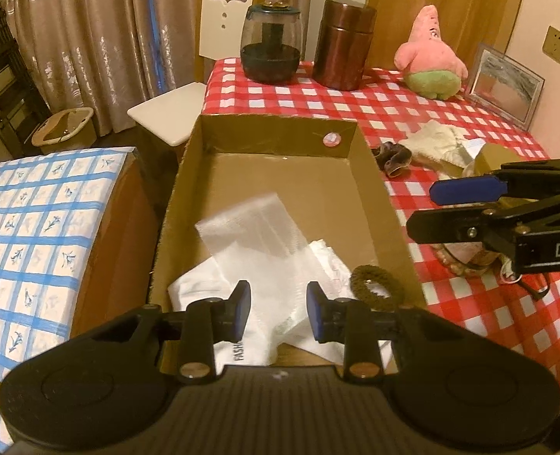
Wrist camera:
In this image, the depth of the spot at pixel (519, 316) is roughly 26.3 cm.
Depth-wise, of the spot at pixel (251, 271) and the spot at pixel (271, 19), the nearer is the spot at pixel (251, 271).
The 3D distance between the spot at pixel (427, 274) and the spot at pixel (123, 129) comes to 192.3 cm.
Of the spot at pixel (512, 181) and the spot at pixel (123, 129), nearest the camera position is the spot at pixel (512, 181).
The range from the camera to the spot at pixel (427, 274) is 30.4 cm.
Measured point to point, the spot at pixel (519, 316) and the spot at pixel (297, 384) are 37.8 cm apart.
